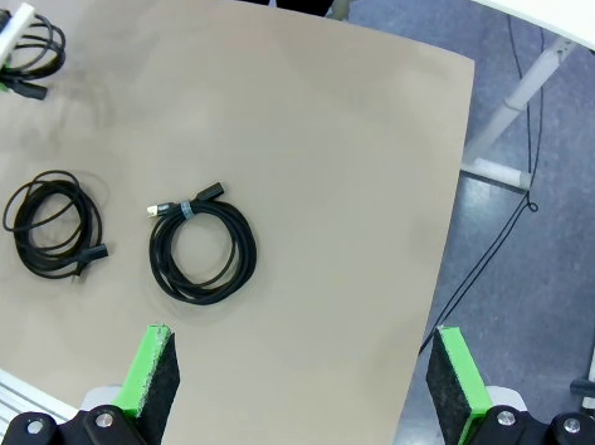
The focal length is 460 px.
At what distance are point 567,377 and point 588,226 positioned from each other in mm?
544

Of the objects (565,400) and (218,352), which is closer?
(218,352)

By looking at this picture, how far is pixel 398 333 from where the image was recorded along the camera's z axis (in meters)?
0.507

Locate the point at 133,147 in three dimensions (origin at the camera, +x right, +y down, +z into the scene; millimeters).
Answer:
(-213, -97, 564)

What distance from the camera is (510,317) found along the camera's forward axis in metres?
1.378

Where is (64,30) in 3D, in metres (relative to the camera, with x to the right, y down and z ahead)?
(-0.369, -0.305, 0.616)

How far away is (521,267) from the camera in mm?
1411

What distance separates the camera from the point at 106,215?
0.543m

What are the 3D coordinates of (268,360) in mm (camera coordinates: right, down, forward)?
(-32, 156, 501)

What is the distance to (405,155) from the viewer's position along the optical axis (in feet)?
1.826

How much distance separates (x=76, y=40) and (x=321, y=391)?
0.609 m

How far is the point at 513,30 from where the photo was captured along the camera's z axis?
1618mm

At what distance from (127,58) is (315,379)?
50.0 centimetres

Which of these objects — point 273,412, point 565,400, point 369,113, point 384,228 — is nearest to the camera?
point 273,412

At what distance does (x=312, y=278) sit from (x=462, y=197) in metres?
1.096

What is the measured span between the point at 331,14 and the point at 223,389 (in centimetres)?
151.9

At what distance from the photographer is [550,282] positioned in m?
1.395

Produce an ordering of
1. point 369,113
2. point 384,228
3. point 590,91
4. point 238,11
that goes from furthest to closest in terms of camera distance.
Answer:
1. point 590,91
2. point 238,11
3. point 369,113
4. point 384,228

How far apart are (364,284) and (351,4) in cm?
146.5

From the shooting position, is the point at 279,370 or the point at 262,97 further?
the point at 262,97

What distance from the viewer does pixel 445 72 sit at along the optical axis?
23.01 inches

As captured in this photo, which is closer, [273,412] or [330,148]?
[273,412]

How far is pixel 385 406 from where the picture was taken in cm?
48.7
